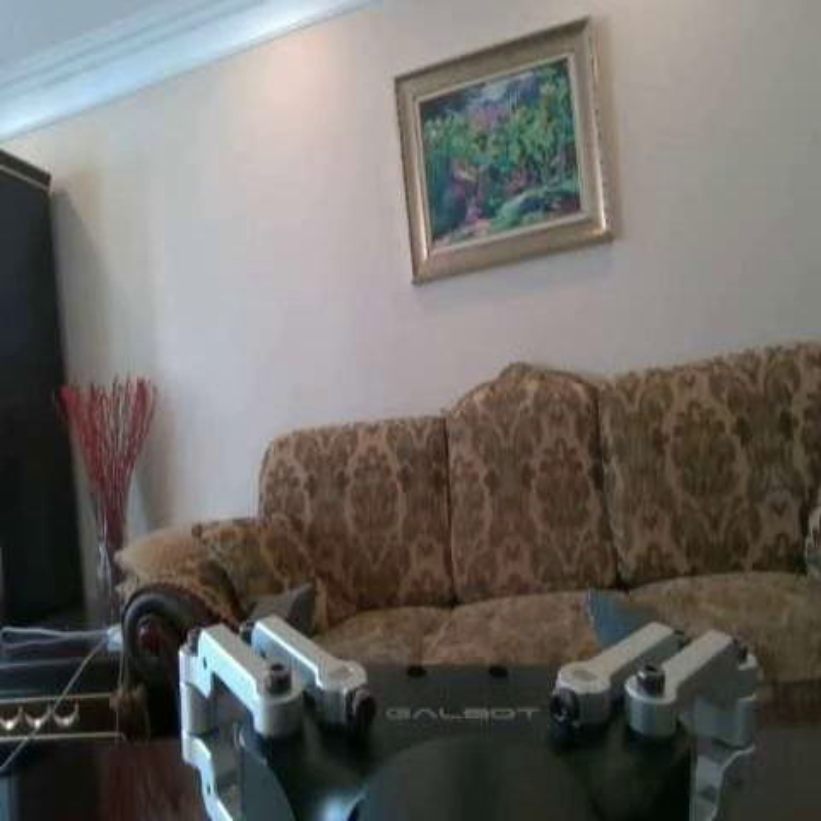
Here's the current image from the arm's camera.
Input: Check whether the width of the framed painting near (x=500, y=124) is under 2 meters. Write 1 for yes and 0 for no.
Output: 1
